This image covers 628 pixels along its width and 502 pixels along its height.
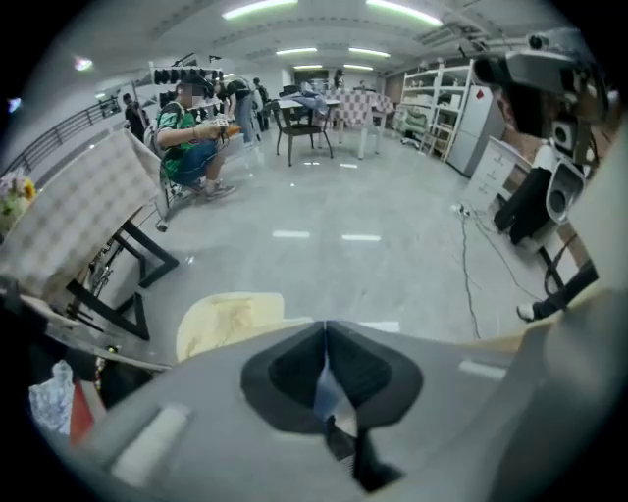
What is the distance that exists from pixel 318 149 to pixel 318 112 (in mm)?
846

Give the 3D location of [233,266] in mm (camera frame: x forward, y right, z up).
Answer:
(714, -472, -98)

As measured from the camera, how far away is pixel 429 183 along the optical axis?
1439 mm

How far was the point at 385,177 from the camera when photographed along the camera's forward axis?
1.414 meters

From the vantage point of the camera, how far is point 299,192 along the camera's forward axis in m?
1.162

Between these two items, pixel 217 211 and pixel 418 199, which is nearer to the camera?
pixel 217 211

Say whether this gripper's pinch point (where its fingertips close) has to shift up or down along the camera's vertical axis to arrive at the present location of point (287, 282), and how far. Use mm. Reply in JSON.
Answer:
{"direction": "down", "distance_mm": 112}

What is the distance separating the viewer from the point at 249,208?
1.026 metres

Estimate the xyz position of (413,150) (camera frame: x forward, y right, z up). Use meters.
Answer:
(2.438, 1.885, 2.010)

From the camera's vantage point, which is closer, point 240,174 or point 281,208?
point 281,208

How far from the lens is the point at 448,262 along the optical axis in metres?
0.761

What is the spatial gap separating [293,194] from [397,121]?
209.71 inches

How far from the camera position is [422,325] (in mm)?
549

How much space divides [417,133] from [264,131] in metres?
3.883

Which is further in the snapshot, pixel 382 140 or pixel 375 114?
pixel 382 140

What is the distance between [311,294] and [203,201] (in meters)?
1.302

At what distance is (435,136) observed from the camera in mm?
2075

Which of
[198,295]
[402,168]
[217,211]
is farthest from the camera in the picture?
[402,168]

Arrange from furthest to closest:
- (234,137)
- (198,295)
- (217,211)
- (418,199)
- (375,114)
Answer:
(234,137) → (375,114) → (418,199) → (217,211) → (198,295)

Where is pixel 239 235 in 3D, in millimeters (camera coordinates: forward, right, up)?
(851, -511, 75)

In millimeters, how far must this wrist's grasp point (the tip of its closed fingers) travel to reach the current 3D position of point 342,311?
541

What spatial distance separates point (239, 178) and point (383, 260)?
61.23 inches

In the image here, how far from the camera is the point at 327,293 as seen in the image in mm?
646

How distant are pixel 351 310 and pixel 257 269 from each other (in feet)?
1.620

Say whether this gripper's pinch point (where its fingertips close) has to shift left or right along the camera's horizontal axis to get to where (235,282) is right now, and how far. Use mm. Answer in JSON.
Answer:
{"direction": "left", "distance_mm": 430}

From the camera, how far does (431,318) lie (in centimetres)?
56.5

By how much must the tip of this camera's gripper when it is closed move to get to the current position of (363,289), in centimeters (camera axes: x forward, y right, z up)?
(55.1, 18.5, -14.3)
